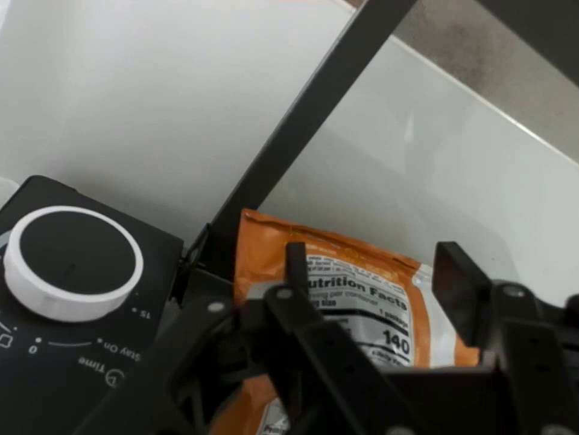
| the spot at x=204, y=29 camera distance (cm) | 18.3 |
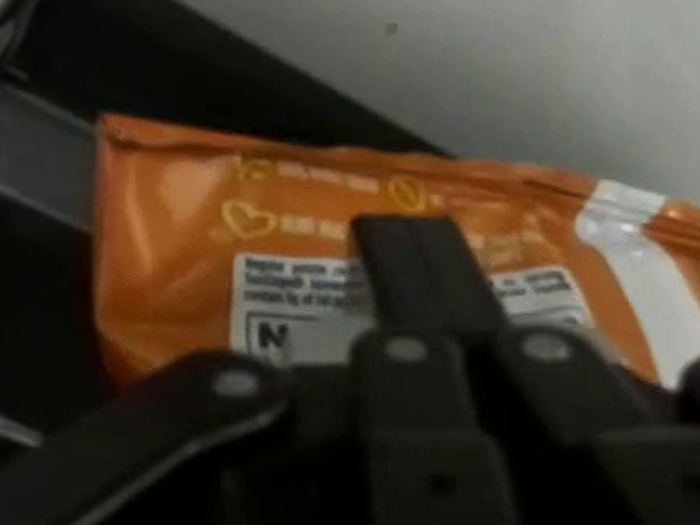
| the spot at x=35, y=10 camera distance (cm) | 18.5 |
